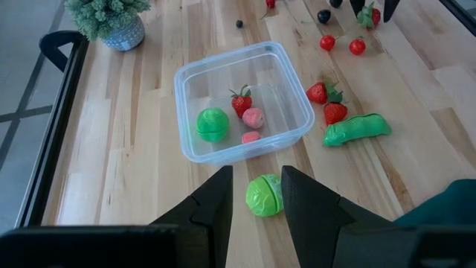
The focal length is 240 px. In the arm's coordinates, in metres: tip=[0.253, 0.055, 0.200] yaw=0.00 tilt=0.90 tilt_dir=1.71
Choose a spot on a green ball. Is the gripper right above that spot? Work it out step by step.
Green ball: pixel (263, 192)
Spot straight below the gripper: (281, 242)
Gap right in the picture ≈ -0.016 m
Gap up in the picture ≈ 0.053 m
Picture right, in the arm's axes = (cos(yaw), sin(yaw)) = (cos(0.00), sin(0.00)) = (1.000, 0.000)
Picture up, in the arm's axes = (-sin(yaw), cos(yaw)) = (0.000, 1.000)
Move = gap right * picture right + gap up * picture up = -0.016 * (1.000, 0.000) + 0.053 * (0.000, 1.000) = (-0.016, 0.053) m
Target = tip + move = (0.253, 0.055) + (-0.016, 0.053) = (0.237, 0.108) m
Distance to move = sqrt((-0.016)^2 + 0.053^2) = 0.055 m
Lined up (within 0.02 m)? 0.055 >= 0.02, so no
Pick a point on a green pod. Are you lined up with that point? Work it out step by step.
Green pod: pixel (366, 126)
Spot straight below the gripper: (281, 242)
Gap right in the picture ≈ 0.126 m
Gap up in the picture ≈ 0.138 m
Picture right, in the arm's axes = (cos(yaw), sin(yaw)) = (cos(0.00), sin(0.00)) = (1.000, 0.000)
Picture up, in the arm's axes = (-sin(yaw), cos(yaw)) = (0.000, 1.000)
Move = gap right * picture right + gap up * picture up = 0.126 * (1.000, 0.000) + 0.138 * (0.000, 1.000) = (0.126, 0.138) m
Target = tip + move = (0.253, 0.055) + (0.126, 0.138) = (0.379, 0.193) m
Distance to move = sqrt(0.126^2 + 0.138^2) = 0.187 m
Lined up (within 0.02 m)? 0.187 >= 0.02, so no
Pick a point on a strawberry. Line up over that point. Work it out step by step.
Strawberry: pixel (242, 100)
Spot straight below the gripper: (281, 242)
Gap right in the picture ≈ -0.039 m
Gap up in the picture ≈ 0.192 m
Picture right, in the arm's axes = (cos(yaw), sin(yaw)) = (cos(0.00), sin(0.00)) = (1.000, 0.000)
Picture up, in the arm's axes = (-sin(yaw), cos(yaw)) = (0.000, 1.000)
Move = gap right * picture right + gap up * picture up = -0.039 * (1.000, 0.000) + 0.192 * (0.000, 1.000) = (-0.039, 0.192) m
Target = tip + move = (0.253, 0.055) + (-0.039, 0.192) = (0.214, 0.247) m
Distance to move = sqrt((-0.039)^2 + 0.192^2) = 0.196 m
Lined up before moving (within 0.02 m)? 0.196 >= 0.02, so no
